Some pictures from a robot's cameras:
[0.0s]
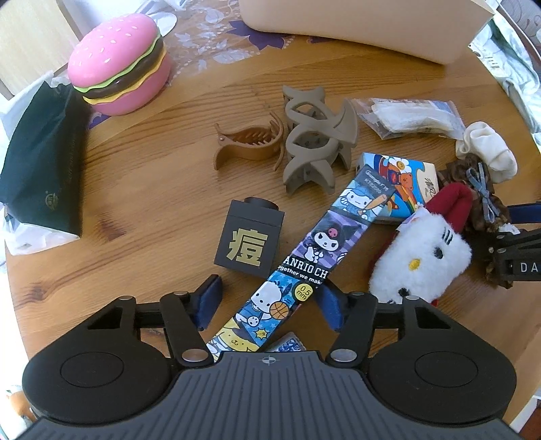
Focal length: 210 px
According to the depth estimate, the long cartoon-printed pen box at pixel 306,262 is 10.9 centimeters from the camera.
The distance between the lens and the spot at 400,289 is 11.1 centimeters.
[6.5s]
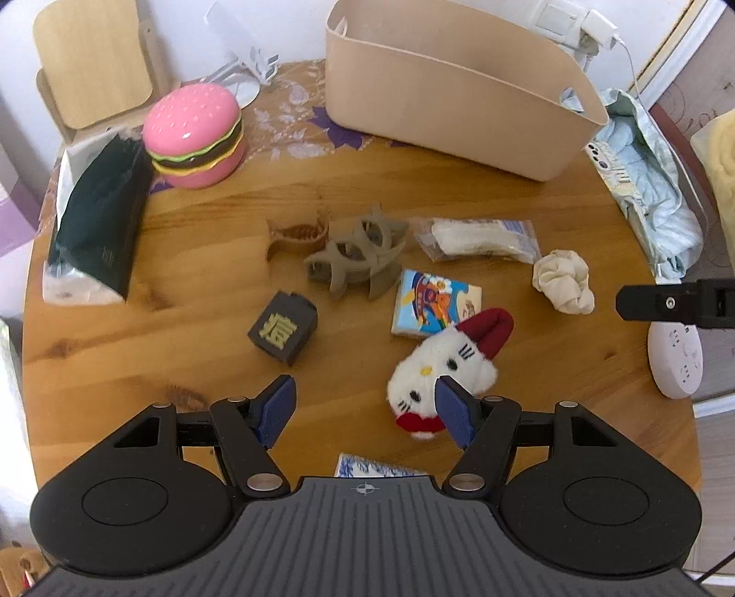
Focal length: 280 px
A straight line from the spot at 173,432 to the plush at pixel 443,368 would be 15.2 centimeters long.
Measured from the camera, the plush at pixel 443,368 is 17.3 centimeters away.
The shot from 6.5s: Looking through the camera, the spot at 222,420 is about 7.9 centimeters away.
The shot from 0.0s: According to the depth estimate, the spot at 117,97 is 12.7 centimeters from the camera.
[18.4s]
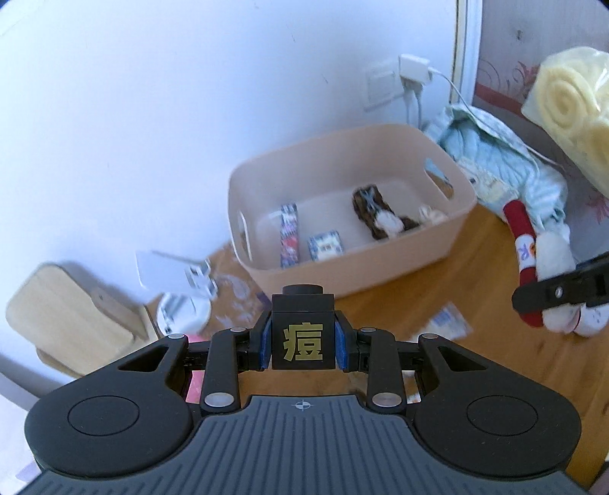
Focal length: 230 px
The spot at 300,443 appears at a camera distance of 4.3 centimeters.
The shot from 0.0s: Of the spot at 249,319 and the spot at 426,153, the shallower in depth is the spot at 249,319.
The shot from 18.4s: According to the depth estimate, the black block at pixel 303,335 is 11.2 centimeters from the camera.
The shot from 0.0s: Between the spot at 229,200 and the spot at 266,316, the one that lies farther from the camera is the spot at 229,200.
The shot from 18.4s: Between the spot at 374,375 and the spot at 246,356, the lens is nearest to the spot at 374,375.
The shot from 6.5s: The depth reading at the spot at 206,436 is 7.8 centimeters.
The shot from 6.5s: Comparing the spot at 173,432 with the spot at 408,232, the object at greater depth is the spot at 408,232.
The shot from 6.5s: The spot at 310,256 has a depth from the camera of 22.7 centimeters.
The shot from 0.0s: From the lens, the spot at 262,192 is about 15.2 centimeters away.
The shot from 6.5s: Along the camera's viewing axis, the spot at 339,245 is 23.0 centimeters out.
